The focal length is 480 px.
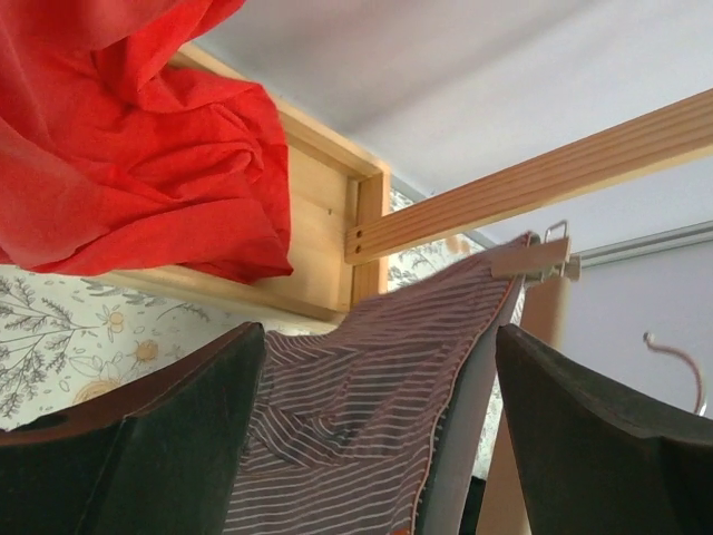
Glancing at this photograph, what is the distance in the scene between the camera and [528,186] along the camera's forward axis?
451 mm

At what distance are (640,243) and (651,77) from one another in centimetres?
44.3

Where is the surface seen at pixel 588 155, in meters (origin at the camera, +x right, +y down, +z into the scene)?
(0.205, -0.099, 0.409)

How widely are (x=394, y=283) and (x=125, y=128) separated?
1.285 ft

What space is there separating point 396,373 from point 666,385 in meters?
0.697

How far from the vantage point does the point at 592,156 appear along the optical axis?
0.407 metres

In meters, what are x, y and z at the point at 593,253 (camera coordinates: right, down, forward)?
(0.481, -0.028, 0.939)

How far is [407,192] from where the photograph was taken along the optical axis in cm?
75.1

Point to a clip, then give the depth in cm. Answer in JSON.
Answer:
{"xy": [533, 260], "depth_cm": 30.0}

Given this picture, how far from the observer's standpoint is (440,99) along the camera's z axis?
1.945 ft

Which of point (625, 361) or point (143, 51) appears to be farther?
point (625, 361)

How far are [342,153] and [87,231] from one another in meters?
0.342

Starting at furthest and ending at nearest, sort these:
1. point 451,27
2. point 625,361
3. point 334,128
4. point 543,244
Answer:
point 625,361
point 334,128
point 451,27
point 543,244

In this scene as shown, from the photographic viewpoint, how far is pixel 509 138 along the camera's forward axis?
0.650m

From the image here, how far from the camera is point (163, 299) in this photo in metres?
0.455

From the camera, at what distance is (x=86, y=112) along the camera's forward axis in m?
0.408

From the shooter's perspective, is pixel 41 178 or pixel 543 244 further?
pixel 543 244

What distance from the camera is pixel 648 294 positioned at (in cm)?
85.2
